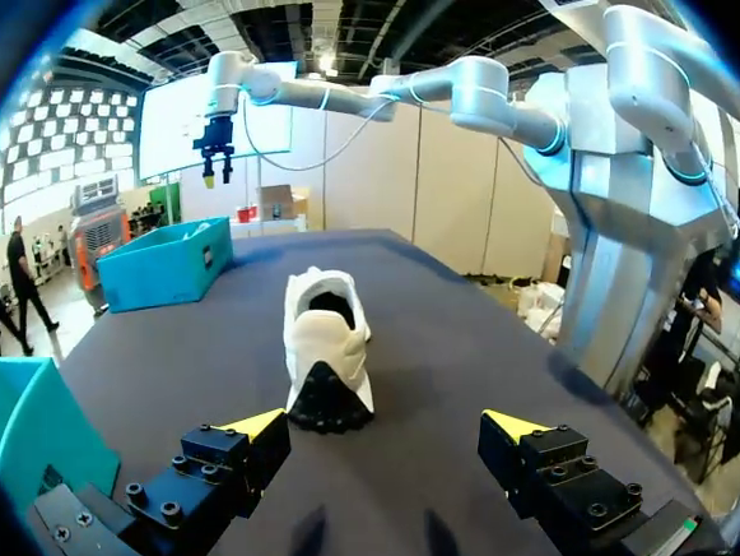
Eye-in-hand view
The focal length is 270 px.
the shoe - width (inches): 3
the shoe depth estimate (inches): 9
